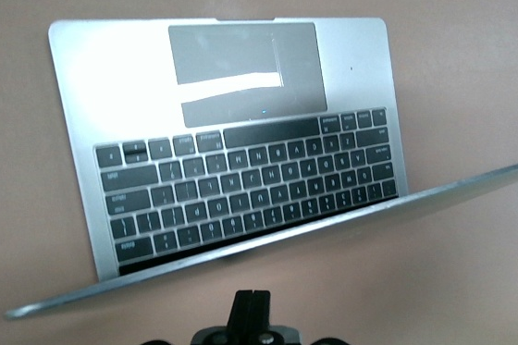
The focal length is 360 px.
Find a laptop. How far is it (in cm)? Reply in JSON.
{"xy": [222, 135], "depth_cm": 30.5}
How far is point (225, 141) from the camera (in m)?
0.304
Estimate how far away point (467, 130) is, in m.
0.423
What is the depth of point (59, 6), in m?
0.261
